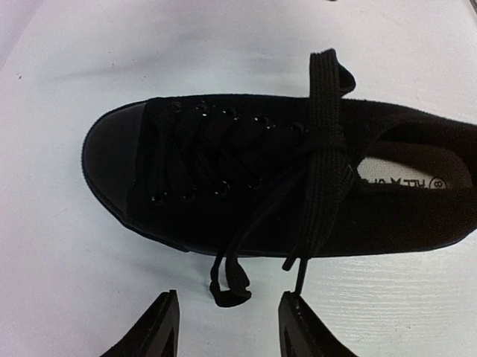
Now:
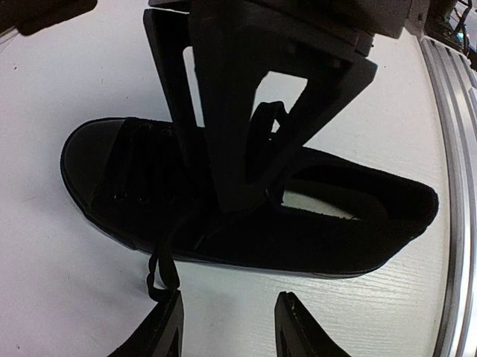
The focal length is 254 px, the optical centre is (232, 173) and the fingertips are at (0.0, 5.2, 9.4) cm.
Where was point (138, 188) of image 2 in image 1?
[179, 184]
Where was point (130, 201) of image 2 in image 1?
[172, 201]
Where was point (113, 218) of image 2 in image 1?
[156, 224]
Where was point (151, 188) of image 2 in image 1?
[196, 181]
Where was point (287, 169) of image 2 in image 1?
[367, 134]
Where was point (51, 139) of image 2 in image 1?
[68, 144]
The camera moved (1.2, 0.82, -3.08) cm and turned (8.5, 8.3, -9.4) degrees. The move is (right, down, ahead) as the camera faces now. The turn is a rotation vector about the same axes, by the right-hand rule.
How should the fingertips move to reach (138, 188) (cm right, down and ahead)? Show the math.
Match in image 1: (179, 184)
Lens distortion: small
Without the rotation = (179, 184) rotated by (-8.5, -8.3, 9.4) degrees = (134, 211)
Disparity in y = 211 - 188 = 23 px
Pixels from centre = 211 - 173 = 38 px
Depth = (focal length * move down - pixels from centre * move ahead) / disparity = (254 * 0.82 - 38 * (-3.08)) / 23 = (208.28 - (-117.04)) / 23 = 325.32 / 23 = 14.1 cm
Right of the camera ~ -5.5 cm
Down from the camera ~ 0.9 cm
Offset = (right, down, depth) - fingertips = (-5.5, 0.9, 14.1) - (0.0, 5.2, 9.4) = (-5.5, -4.3, 4.7) cm
Between the fingers? no
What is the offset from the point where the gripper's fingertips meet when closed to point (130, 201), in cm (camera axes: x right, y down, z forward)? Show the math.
Match in image 1: (172, 201)
Lens distortion: small
Without the rotation = (172, 201) rotated by (-8.5, -8.3, 9.4) degrees = (122, 228)
Disparity in y = 228 - 201 = 27 px
Pixels from centre = 228 - 173 = 55 px
Depth = (focal length * move down - pixels from centre * move ahead) / disparity = (254 * 0.82 - 55 * (-3.08)) / 27 = (208.28 - (-169.4)) / 27 = 377.68 / 27 = 14.0 cm
Right of the camera ~ -6.0 cm
Down from the camera ~ 1.6 cm
Offset = (right, down, depth) - fingertips = (-6.0, 1.6, 14.0) - (0.0, 5.2, 9.4) = (-6.0, -3.6, 4.6) cm
Between the fingers? no
